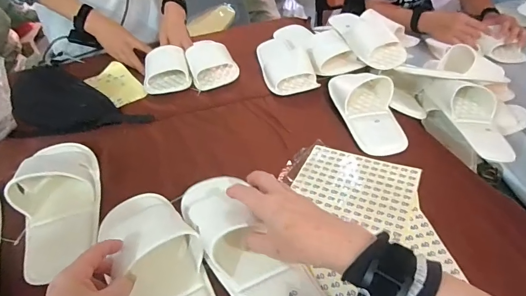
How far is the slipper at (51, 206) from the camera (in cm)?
54.1
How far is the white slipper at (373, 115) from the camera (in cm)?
65.9
